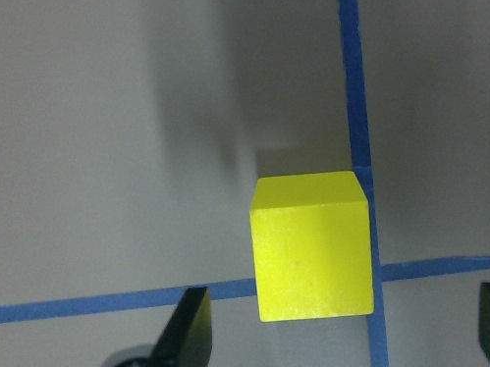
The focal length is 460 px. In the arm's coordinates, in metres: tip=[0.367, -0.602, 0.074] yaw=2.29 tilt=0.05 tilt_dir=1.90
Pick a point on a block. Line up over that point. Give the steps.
Block: pixel (311, 259)
Where the gripper would land: (333, 259)
Gap right in the image ≈ -0.009 m
Gap up in the image ≈ 0.000 m
Image right, in the arm's axes = (cos(yaw), sin(yaw)) = (cos(2.29), sin(2.29)) = (-0.659, 0.752)
Image up, in the arm's axes = (-sin(yaw), cos(yaw)) = (-0.752, -0.659)
Move = gap right * image right + gap up * image up = -0.009 * (-0.659, 0.752) + 0.000 * (-0.752, -0.659) = (0.006, -0.007) m
Target = tip + move = (0.367, -0.602) + (0.006, -0.007) = (0.373, -0.609) m
Distance to move = sqrt(0.006^2 + (-0.007)^2) = 0.009 m
Lined up already (within 0.02 m)? 0.009 < 0.02, so yes
